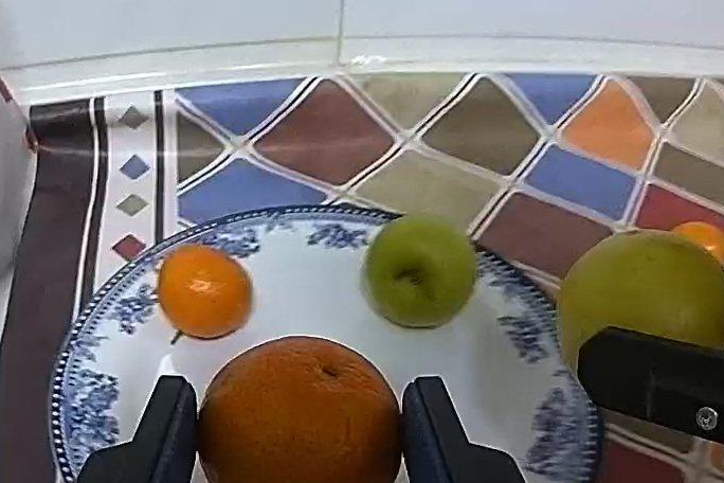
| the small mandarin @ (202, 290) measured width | 0.040m |
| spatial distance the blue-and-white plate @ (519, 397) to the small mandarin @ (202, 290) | 0.136m |
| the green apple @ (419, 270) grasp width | 0.049m |
